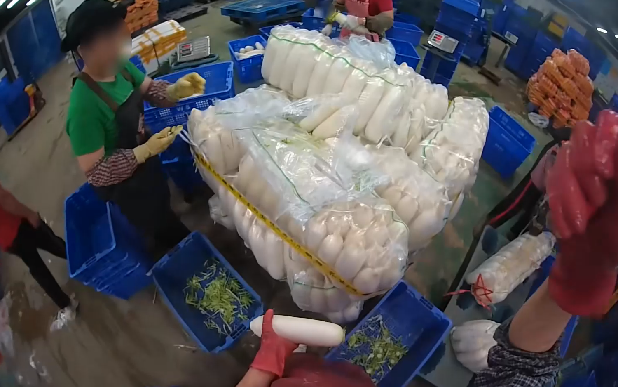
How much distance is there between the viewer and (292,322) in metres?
0.586

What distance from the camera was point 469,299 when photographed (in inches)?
50.35

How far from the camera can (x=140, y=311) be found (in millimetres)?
1268

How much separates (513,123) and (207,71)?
3.128 meters

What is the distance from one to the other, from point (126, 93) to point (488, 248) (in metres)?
2.275

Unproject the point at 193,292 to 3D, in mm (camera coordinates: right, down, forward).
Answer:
(-743, 626, 1404)

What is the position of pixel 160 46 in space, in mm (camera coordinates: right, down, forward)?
(-2124, -2004, 2641)

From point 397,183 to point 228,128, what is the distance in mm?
628

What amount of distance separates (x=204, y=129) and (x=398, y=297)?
1.333m

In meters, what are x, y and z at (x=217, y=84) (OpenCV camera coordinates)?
(-0.611, -0.707, 1.477)

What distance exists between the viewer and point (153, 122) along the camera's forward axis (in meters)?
1.351

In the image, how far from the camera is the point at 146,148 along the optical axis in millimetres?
773

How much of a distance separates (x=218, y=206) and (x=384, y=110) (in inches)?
37.01

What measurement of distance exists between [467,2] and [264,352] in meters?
3.208

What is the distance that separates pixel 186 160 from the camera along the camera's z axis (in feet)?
4.947

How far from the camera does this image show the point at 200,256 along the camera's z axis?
1.576m

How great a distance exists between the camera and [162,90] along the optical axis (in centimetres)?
83.7

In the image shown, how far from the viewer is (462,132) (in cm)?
99.7
